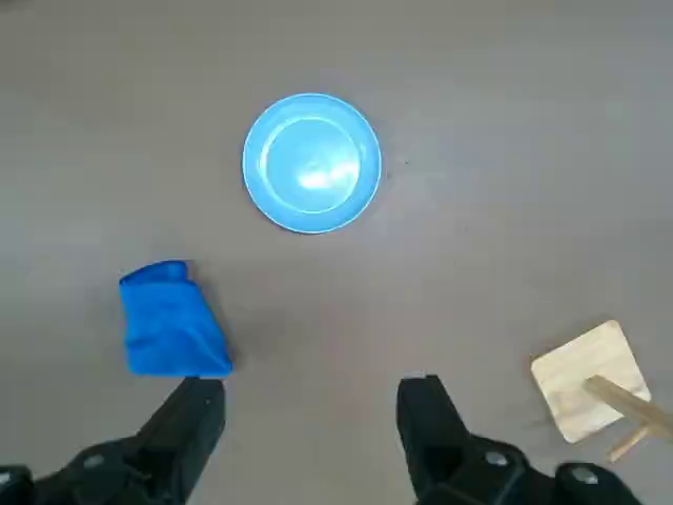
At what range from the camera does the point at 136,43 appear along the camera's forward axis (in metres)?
0.573

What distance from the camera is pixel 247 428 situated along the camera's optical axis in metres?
0.640

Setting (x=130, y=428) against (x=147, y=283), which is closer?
(x=147, y=283)

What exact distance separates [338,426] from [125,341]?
1.163 ft

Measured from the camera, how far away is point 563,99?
62.0 cm

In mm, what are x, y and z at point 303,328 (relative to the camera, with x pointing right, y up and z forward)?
(-56, -111, 629)

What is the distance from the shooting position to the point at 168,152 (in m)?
0.591

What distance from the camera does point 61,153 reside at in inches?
22.90

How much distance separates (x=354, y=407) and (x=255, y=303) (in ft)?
0.755

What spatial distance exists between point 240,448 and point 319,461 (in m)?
0.128

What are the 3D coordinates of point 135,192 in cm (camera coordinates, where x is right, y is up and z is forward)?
(-30.0, 9.5, 59.4)

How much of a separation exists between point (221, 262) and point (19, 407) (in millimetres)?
381

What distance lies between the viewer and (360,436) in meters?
0.653

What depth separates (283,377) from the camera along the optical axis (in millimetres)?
635

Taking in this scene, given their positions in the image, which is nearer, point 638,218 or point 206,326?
point 206,326

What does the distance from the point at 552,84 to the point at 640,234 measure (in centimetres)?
27.9

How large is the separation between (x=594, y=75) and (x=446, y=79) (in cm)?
23.3

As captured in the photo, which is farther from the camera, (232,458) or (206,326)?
(232,458)

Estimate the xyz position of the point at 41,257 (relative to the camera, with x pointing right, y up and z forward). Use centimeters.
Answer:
(-44.0, 0.0, 59.4)

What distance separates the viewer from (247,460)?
645 millimetres

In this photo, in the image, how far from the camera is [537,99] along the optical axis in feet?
2.027
